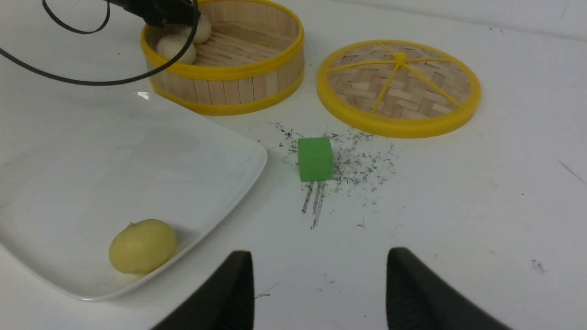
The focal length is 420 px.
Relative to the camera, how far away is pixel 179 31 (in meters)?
0.571

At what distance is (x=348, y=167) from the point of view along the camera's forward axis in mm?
471

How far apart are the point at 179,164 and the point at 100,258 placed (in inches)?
5.19

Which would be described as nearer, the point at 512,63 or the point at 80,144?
the point at 80,144

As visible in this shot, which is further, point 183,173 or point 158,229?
point 183,173

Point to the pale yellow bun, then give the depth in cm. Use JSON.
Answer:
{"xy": [143, 246], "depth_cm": 33.8}

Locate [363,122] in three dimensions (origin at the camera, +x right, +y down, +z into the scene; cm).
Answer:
(7.5, -6.1, 51.1)

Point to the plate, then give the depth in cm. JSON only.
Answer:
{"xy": [220, 151], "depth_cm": 47.8}

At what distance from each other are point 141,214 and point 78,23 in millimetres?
488

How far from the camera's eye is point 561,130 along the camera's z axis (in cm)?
52.4

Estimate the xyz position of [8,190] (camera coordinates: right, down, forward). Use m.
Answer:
(-0.304, 0.019, 0.430)

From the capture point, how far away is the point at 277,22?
25.11 inches

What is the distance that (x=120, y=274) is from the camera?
0.361 meters

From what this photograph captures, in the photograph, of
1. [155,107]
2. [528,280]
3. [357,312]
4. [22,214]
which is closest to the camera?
[357,312]

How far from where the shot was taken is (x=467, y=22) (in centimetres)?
74.7

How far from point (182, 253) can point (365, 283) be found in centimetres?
16.1

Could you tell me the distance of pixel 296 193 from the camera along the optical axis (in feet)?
1.446

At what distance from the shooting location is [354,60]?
23.09 inches

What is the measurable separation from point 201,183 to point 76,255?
132mm
